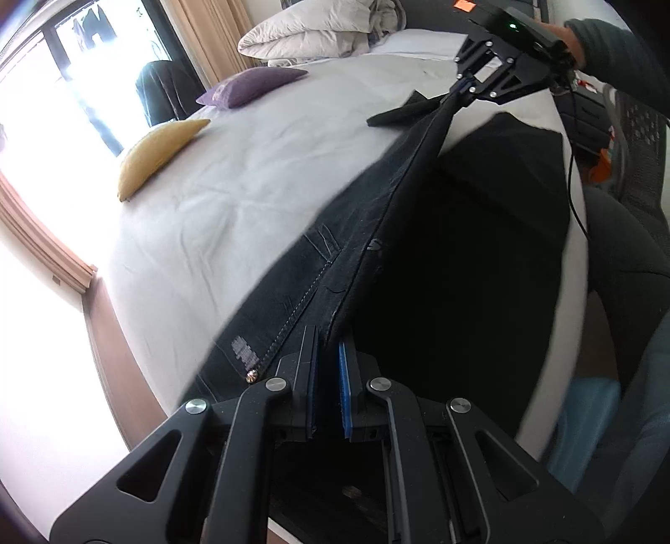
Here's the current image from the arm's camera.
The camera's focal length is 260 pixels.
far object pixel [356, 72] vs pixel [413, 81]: pixel [356, 72]
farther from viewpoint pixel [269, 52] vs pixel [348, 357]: pixel [269, 52]
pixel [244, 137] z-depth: 27.2 inches
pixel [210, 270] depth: 15.4 inches
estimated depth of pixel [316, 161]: 19.4 inches
